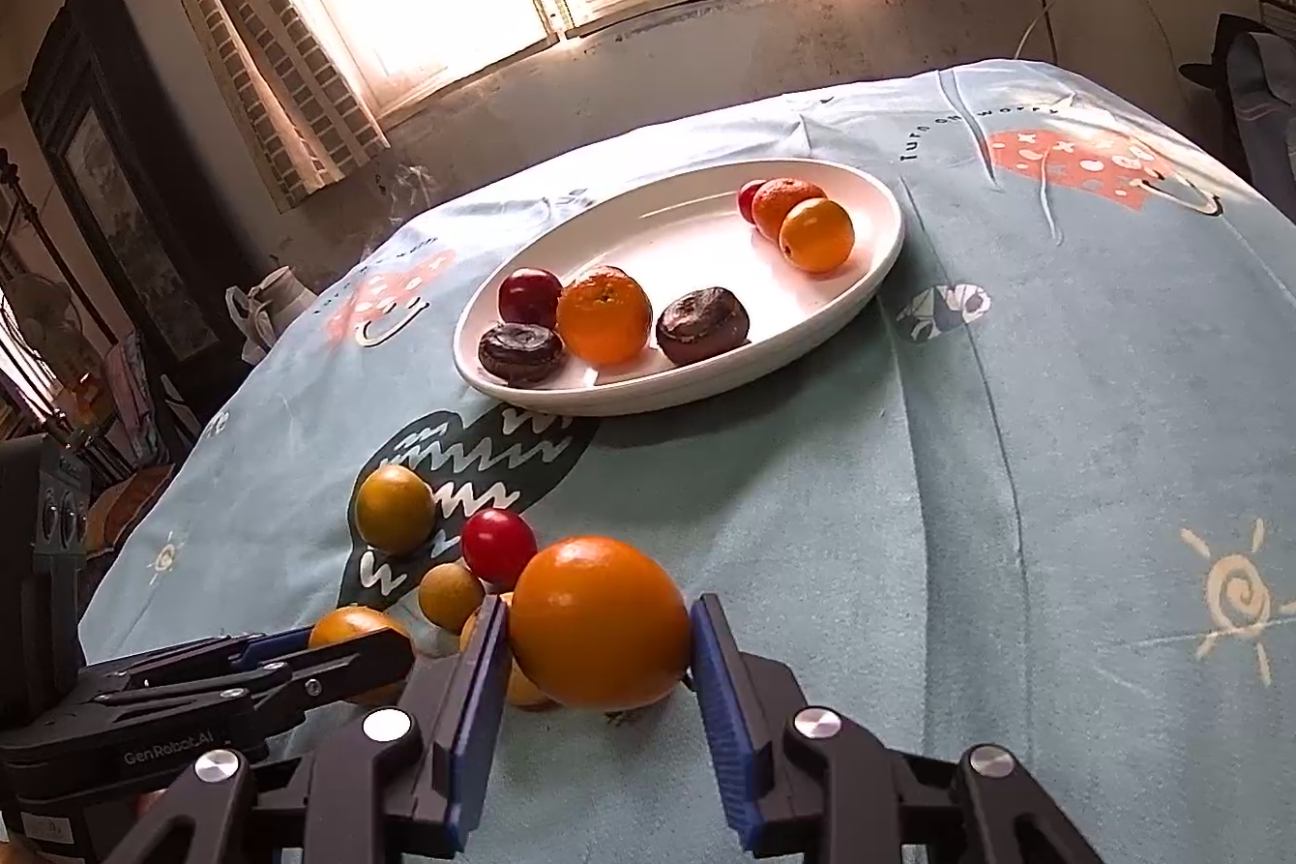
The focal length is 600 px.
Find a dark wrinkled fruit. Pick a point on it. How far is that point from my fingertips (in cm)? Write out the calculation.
Where the fingertips would meet: pixel (610, 625), depth ~ 12.9 cm
Dark wrinkled fruit: pixel (707, 321), depth ~ 24.7 cm
Forward = object depth - fingertip depth = 24.7 - 12.9 = 11.8 cm
Right of the fingertips ~ 4.2 cm
Down from the fingertips ~ -9.6 cm
Total distance = sqrt(forward**2 + right**2 + down**2) = sqrt(11.8**2 + 4.2**2 + (-9.6)**2) = 15.8 cm
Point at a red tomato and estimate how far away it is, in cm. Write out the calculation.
Position in the image: (497, 540)
Opposite edges: (475, 574), (516, 515)
Span in pixels = sqrt((516 - 475)**2 + (574 - 515)**2) = 72 px
True span ~ 2.7 cm
Distance from the camera = focal length * true span / span in pixels = 600 * 2.7 / 72 = 22.5 cm
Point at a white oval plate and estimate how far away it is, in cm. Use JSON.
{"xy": [680, 234], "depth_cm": 37.0}
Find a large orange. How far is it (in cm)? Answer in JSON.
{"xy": [600, 623], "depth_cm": 10.9}
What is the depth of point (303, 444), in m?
0.385
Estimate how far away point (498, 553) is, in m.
0.214
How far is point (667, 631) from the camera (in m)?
0.113
